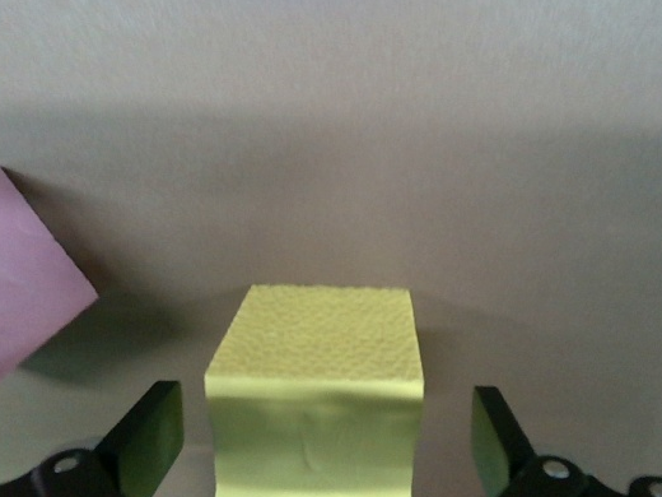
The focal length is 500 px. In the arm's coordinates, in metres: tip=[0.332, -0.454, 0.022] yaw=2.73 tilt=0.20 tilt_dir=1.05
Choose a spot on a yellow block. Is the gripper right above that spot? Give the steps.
Yellow block: pixel (316, 403)
Spot straight below the gripper: (328, 411)
Error right in the image ≈ 0.000 m
Error up in the image ≈ 0.023 m
Image right, in the arm's axes = (cos(yaw), sin(yaw)) = (cos(2.73), sin(2.73)) = (-0.916, 0.400)
Image up, in the arm's axes = (-sin(yaw), cos(yaw)) = (-0.400, -0.916)
Move = error right * image right + error up * image up = 0.000 * (-0.916, 0.400) + 0.023 * (-0.400, -0.916) = (-0.009, -0.021) m
New position = tip + move = (0.332, -0.454) + (-0.009, -0.021) = (0.323, -0.475) m
Distance to move = sqrt((-0.009)^2 + (-0.021)^2) = 0.023 m
Lined up (within 0.02 m)? 0.023 >= 0.02, so no
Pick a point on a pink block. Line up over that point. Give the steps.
Pink block: pixel (5, 283)
Spot straight below the gripper: (328, 411)
Error right in the image ≈ -0.099 m
Error up in the image ≈ 0.047 m
Image right, in the arm's axes = (cos(yaw), sin(yaw)) = (cos(2.73), sin(2.73)) = (-0.916, 0.400)
Image up, in the arm's axes = (-sin(yaw), cos(yaw)) = (-0.400, -0.916)
Move = error right * image right + error up * image up = -0.099 * (-0.916, 0.400) + 0.047 * (-0.400, -0.916) = (0.072, -0.083) m
New position = tip + move = (0.332, -0.454) + (0.072, -0.083) = (0.404, -0.537) m
Distance to move = sqrt(0.072^2 + (-0.083)^2) = 0.110 m
Lined up already (within 0.02 m)? 0.110 >= 0.02, so no
